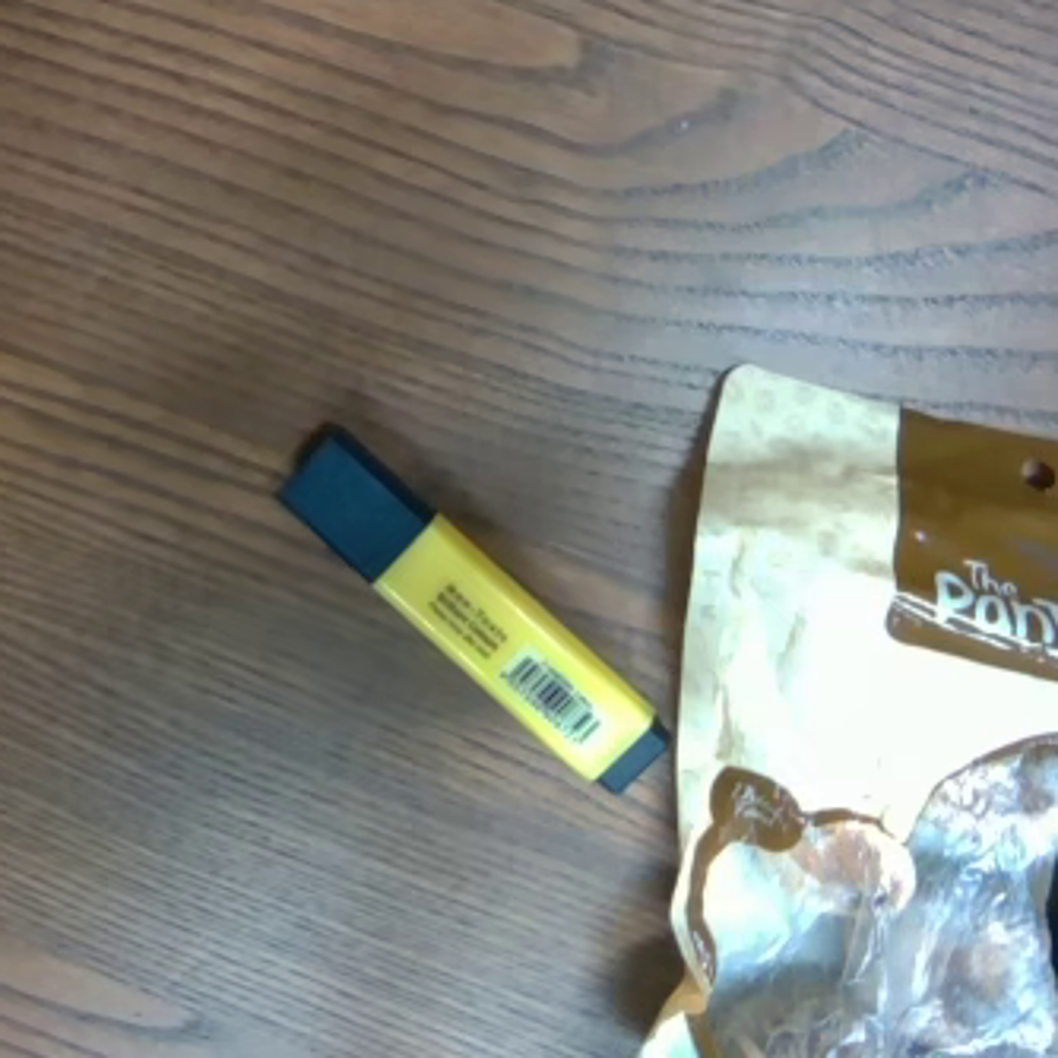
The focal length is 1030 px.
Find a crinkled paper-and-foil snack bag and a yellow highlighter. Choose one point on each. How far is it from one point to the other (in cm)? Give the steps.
Crinkled paper-and-foil snack bag: at (1015, 616), depth ~ 22.5 cm
Yellow highlighter: at (365, 514), depth ~ 25.1 cm
Gap across the image ~ 14.5 cm
Depth gap = 25.1 - 22.5 = 2.6 cm
Total distance = sqrt(gap across the image**2 + depth gap**2) = sqrt(14.5**2 + 2.6**2) = 14.7 cm
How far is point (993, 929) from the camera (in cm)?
24.3
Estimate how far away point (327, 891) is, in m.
0.28
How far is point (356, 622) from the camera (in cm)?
27.3
